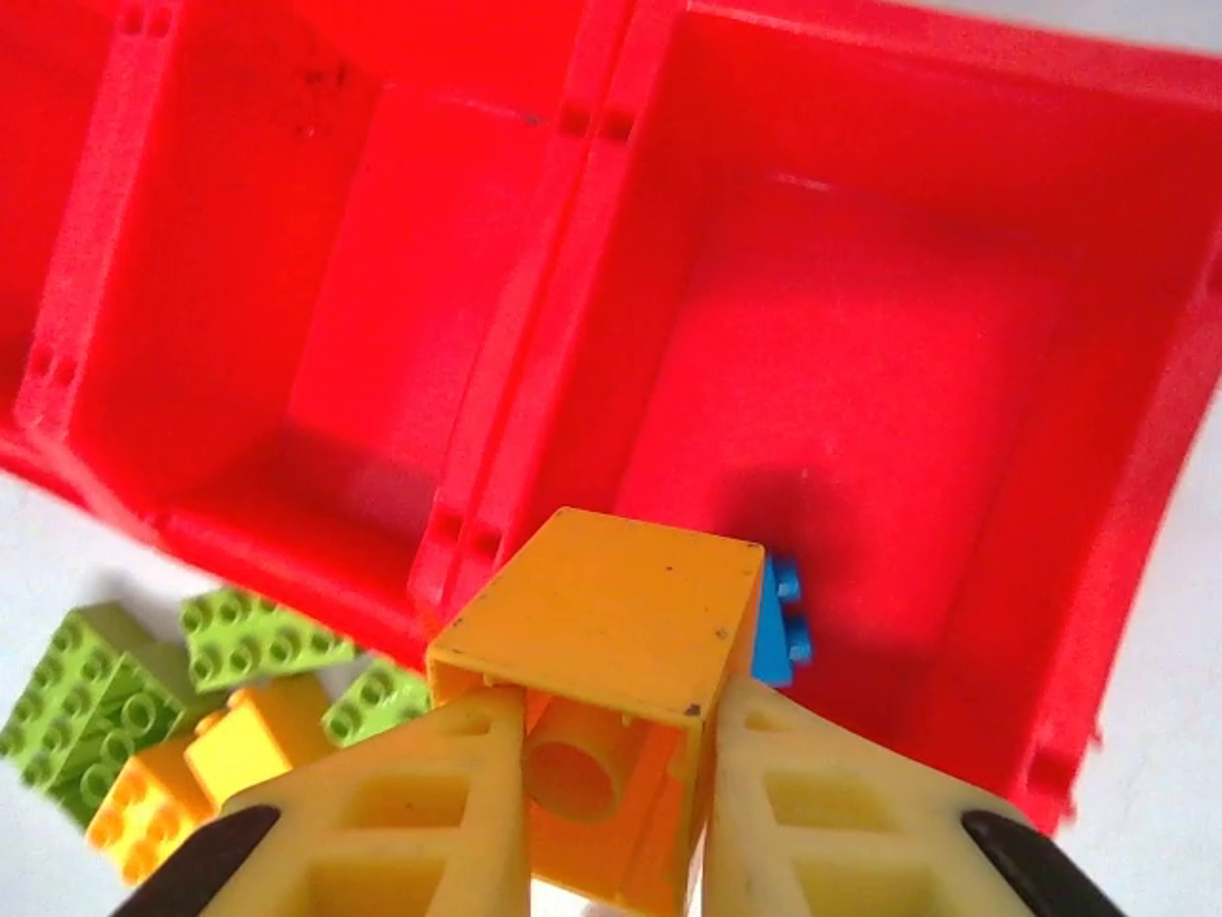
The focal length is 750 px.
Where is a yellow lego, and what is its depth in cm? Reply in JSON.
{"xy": [621, 621], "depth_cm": 9.1}
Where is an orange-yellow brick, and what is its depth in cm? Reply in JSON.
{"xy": [155, 803], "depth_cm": 23.2}
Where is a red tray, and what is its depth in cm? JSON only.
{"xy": [842, 285], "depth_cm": 21.1}
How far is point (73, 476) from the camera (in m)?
0.206
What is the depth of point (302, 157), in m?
0.229
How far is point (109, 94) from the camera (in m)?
0.186
